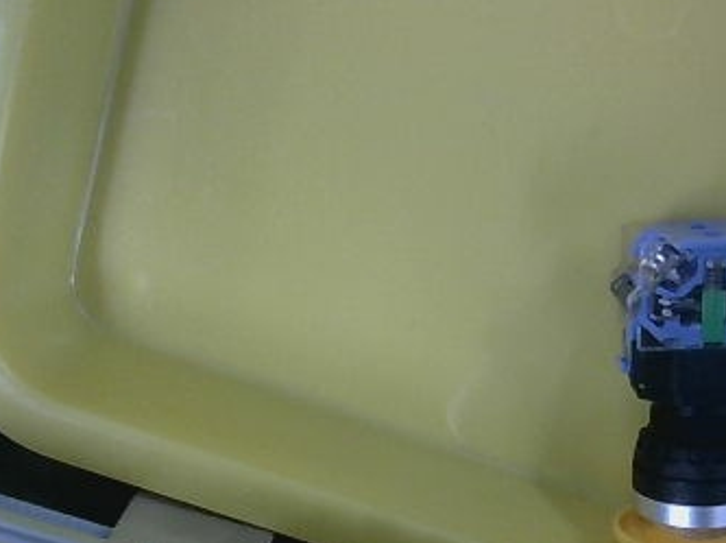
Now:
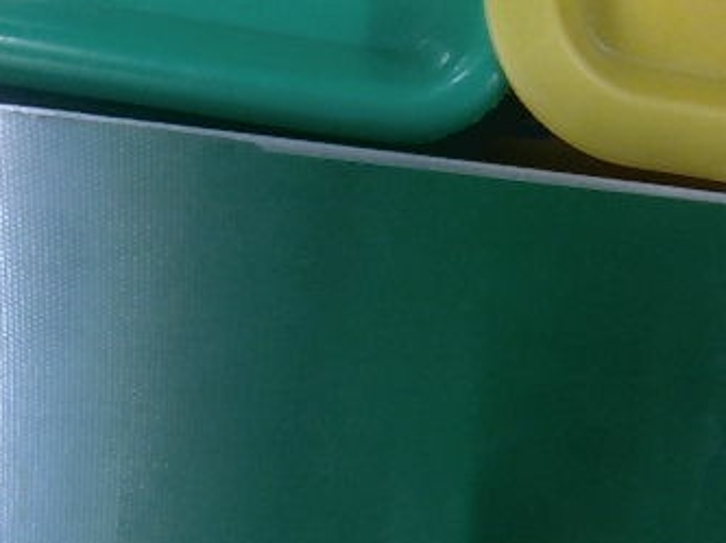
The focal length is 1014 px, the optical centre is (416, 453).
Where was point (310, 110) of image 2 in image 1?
out of view
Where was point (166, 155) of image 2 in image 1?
out of view
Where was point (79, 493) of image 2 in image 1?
out of view
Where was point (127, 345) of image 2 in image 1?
out of view
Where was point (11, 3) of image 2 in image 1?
out of view
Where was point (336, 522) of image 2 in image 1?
out of view
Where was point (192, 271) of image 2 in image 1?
out of view
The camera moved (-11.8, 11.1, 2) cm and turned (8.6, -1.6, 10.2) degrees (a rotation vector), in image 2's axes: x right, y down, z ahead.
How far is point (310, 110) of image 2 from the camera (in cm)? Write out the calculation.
In image 1: out of view, so can't triangulate
Depth by eye ≈ 21.4 cm
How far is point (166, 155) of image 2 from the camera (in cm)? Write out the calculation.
In image 1: out of view, so can't triangulate
Depth by eye ≈ 17.5 cm
